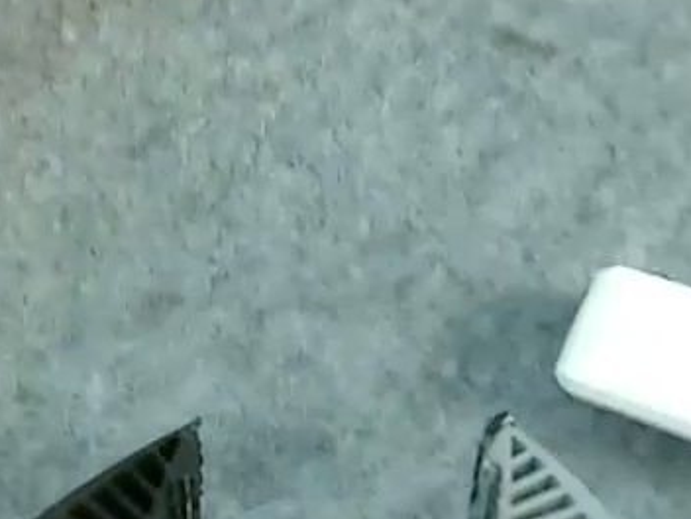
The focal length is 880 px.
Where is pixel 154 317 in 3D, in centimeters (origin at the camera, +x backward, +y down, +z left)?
(-18.3, 1.2, 4.0)

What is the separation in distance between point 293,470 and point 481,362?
0.136 ft

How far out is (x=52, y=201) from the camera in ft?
0.639

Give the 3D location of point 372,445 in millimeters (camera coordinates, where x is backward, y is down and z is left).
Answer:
(-170, 36, -5)

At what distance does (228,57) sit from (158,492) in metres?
0.113

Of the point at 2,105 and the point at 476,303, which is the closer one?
the point at 476,303

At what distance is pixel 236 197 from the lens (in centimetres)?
18.6

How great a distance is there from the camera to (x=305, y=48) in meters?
0.195

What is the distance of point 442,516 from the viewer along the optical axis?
0.165m

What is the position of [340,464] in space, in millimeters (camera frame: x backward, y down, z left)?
(-170, 39, 1)

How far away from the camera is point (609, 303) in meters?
0.148

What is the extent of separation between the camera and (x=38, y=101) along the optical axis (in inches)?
7.97

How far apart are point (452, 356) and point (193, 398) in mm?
52

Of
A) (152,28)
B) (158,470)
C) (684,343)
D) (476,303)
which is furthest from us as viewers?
(152,28)

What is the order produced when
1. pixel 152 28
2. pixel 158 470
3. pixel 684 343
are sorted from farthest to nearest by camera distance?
pixel 152 28 → pixel 684 343 → pixel 158 470

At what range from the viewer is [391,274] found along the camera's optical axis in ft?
0.579

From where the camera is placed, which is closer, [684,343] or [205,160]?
[684,343]

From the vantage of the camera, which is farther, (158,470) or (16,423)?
(16,423)

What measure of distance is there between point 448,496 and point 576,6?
3.89 inches

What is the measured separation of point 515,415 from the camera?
16.7 centimetres

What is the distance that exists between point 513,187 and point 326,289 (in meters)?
0.040

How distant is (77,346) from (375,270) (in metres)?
0.065

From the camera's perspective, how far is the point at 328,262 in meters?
0.179
